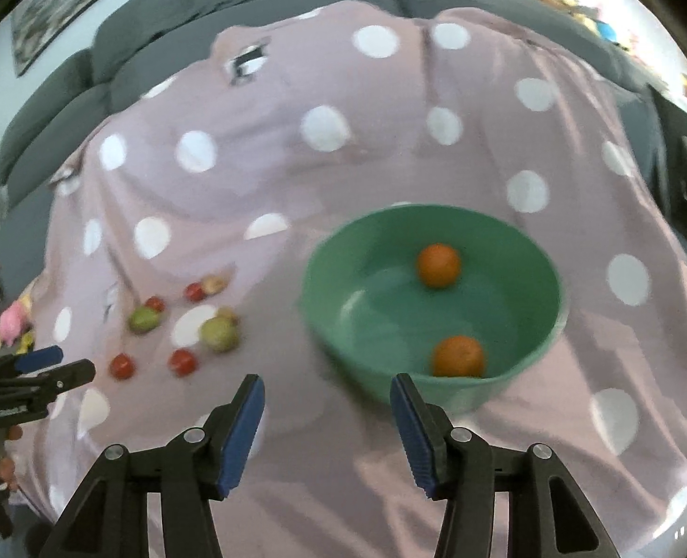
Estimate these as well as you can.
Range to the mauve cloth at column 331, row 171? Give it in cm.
41.7
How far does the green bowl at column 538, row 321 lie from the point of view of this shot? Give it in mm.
191
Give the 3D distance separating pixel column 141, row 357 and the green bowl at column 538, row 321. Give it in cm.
43.1
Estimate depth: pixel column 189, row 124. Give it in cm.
35.9
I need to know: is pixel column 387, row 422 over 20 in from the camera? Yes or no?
No.
